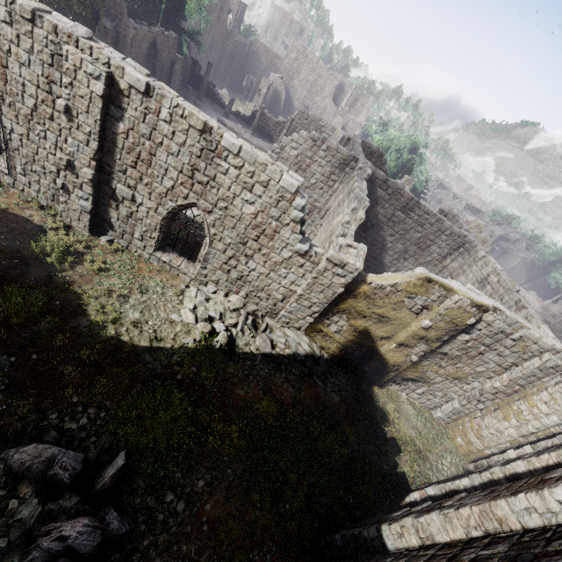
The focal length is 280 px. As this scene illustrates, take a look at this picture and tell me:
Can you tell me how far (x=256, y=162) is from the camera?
30.0 feet

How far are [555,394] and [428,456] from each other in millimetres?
5521

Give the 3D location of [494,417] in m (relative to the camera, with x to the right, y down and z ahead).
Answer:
(9.51, 6.07, 12.49)

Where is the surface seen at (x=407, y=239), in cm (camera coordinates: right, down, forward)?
(885, -291, 1961)

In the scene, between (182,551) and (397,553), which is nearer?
(397,553)

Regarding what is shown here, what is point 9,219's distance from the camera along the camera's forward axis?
34.4 ft

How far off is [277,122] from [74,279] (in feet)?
105

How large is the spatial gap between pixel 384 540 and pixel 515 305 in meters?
12.9

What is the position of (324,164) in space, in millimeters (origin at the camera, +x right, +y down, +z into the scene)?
(2755, -7375, 17812)

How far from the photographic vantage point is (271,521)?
763 centimetres

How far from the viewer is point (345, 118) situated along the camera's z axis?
60406mm

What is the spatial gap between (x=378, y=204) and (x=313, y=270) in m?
10.3

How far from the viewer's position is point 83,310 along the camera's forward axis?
935 cm

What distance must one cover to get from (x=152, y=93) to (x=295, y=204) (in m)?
5.49

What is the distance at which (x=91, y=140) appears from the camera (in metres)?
9.45

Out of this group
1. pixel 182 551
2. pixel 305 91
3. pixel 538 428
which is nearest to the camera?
pixel 182 551

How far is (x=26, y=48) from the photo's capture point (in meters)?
8.45

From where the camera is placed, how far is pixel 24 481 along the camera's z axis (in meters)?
5.72

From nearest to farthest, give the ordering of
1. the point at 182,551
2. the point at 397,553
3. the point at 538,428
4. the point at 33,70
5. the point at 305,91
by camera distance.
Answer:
the point at 397,553, the point at 182,551, the point at 33,70, the point at 538,428, the point at 305,91

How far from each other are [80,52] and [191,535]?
13.4m

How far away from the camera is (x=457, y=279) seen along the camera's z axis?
18250 mm

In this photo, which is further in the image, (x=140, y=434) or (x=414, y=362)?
(x=414, y=362)

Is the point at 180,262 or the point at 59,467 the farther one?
the point at 180,262
